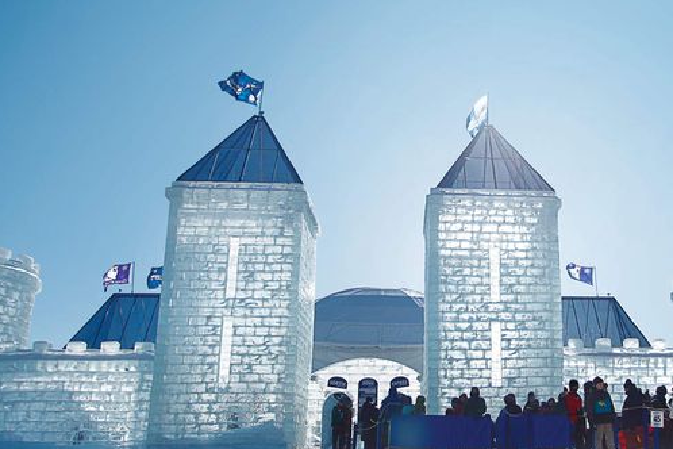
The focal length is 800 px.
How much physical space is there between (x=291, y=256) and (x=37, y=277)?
9410 millimetres

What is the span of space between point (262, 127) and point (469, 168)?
249 inches

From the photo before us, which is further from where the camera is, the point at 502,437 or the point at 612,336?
the point at 612,336

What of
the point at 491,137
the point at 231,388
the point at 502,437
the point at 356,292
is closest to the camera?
the point at 502,437

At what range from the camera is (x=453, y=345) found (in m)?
20.1

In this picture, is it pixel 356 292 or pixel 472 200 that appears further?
pixel 356 292

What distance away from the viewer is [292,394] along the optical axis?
66.2ft

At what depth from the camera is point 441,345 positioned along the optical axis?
20081 mm

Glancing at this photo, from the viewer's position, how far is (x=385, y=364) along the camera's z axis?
3009 centimetres

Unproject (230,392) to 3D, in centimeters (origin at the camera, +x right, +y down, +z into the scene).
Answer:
(-266, 423, 2008)

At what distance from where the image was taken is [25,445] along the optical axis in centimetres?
2180

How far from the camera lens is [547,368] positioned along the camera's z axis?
65.6 feet

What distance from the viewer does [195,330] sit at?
20548 mm

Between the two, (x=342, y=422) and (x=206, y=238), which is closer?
(x=342, y=422)

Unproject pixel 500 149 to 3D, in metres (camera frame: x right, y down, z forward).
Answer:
(4.85, -2.21, 23.30)

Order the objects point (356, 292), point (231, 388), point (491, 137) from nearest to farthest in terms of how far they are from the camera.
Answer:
1. point (231, 388)
2. point (491, 137)
3. point (356, 292)

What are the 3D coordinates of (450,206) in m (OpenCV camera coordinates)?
(3.08, -0.49, 21.30)

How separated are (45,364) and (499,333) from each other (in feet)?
40.9

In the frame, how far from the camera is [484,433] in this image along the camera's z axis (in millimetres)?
14547

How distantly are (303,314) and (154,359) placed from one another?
4.10 meters

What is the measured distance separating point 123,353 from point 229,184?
556 centimetres

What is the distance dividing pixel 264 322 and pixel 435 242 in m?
4.94

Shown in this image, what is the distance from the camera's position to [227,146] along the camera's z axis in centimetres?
2344
